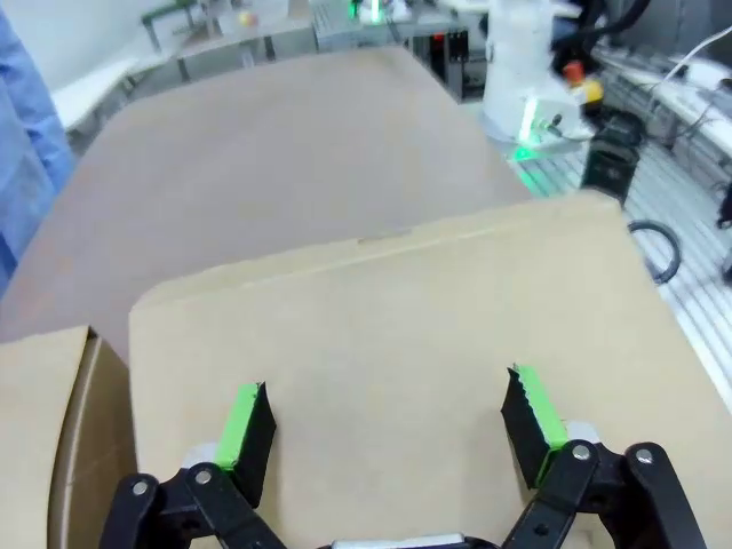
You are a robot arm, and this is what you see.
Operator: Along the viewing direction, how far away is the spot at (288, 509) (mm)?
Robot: 122 mm
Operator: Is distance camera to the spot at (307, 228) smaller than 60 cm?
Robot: yes
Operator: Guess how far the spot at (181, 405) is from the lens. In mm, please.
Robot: 147 mm
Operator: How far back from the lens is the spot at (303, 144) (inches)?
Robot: 18 in
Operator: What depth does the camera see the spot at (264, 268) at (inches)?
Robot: 7 in
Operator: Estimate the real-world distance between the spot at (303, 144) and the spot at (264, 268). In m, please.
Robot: 0.32 m
